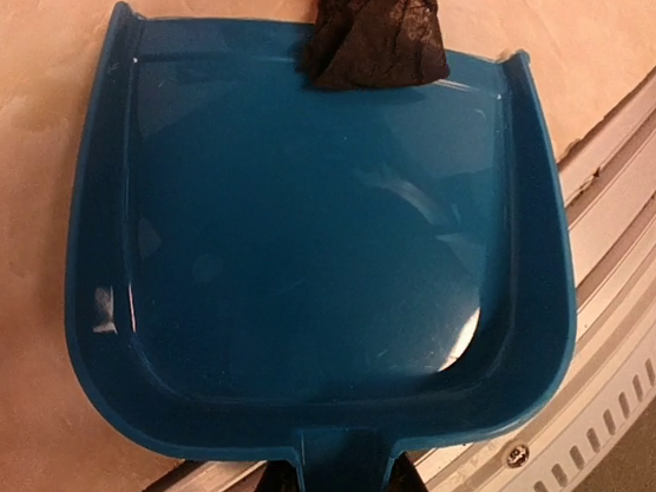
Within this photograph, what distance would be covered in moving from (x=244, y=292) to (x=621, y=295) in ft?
0.48

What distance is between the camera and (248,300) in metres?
0.10

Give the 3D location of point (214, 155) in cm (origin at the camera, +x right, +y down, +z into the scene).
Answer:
(-3.0, -2.4, 10.4)

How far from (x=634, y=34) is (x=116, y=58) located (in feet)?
0.68

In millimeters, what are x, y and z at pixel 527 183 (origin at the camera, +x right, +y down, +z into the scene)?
(56, -18, 108)

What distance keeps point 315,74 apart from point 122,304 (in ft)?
0.25

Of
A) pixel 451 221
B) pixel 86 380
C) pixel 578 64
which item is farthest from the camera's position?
pixel 578 64

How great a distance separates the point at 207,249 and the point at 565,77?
140 mm

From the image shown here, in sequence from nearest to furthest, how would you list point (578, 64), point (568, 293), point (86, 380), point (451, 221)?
point (86, 380), point (568, 293), point (451, 221), point (578, 64)

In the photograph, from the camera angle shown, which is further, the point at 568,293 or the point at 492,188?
the point at 492,188

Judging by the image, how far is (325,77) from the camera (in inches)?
4.04

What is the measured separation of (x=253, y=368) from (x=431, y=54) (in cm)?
9.4

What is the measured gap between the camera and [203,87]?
0.10 m

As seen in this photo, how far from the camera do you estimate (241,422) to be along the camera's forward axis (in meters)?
0.08

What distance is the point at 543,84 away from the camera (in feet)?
0.42

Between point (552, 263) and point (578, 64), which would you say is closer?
point (552, 263)

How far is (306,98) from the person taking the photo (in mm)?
108

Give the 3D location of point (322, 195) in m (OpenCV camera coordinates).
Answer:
(-0.001, -0.013, 0.108)

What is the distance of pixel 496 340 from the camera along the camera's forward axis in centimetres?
10.4

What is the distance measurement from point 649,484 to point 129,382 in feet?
0.86

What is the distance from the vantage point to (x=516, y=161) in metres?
0.11

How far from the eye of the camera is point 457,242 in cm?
11.1

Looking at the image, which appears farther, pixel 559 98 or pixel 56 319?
pixel 559 98
